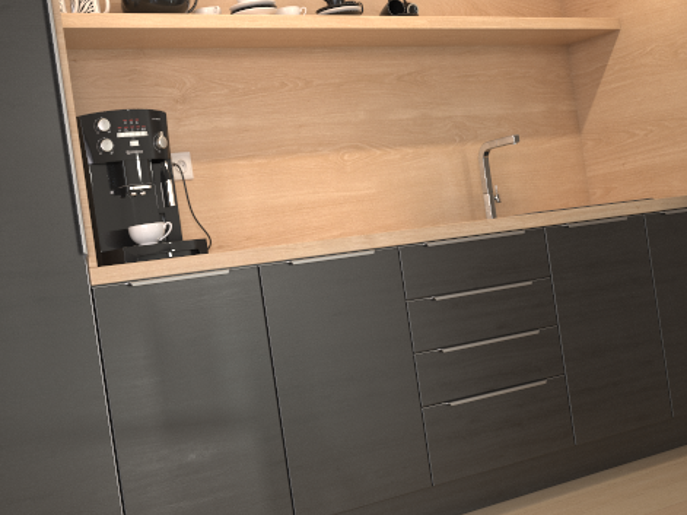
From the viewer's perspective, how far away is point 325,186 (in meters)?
4.33

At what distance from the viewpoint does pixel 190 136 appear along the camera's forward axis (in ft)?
13.1

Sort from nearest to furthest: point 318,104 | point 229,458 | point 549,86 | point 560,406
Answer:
point 229,458 < point 560,406 < point 318,104 < point 549,86

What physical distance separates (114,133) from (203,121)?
79 cm

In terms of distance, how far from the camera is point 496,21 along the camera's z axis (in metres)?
4.56

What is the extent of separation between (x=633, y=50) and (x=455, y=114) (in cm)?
75

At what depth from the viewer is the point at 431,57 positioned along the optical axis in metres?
4.70

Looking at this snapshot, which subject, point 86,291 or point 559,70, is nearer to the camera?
point 86,291

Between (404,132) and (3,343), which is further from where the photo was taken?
(404,132)

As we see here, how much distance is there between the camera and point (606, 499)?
3768mm

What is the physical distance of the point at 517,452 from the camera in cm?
392

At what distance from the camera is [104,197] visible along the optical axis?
10.7ft

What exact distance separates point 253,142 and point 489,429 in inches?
46.2

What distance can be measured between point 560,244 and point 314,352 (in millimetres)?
1061

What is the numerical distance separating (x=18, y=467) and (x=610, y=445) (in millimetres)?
2131

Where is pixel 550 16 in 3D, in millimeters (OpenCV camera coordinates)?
(801, -936, 5148)

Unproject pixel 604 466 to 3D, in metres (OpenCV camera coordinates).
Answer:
(0.84, 0.68, 4.25)

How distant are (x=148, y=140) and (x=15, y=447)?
889mm

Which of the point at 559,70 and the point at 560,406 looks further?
the point at 559,70

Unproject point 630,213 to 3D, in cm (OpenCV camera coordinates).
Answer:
(95, -14, 438)

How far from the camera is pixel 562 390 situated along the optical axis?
4.08 m

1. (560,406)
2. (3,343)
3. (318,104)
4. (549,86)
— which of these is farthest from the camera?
(549,86)

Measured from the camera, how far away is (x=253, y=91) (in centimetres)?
417
